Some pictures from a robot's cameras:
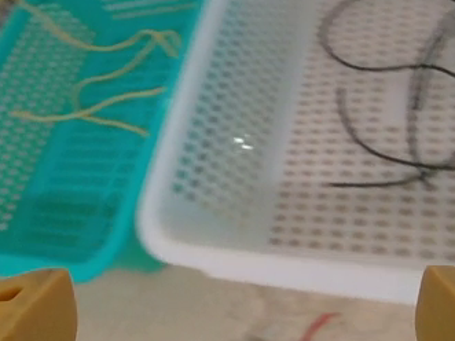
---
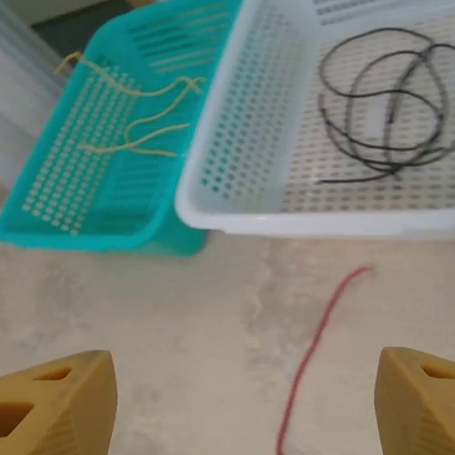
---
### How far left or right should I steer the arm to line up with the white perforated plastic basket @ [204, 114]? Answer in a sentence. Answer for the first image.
My estimate is 32 mm to the left.

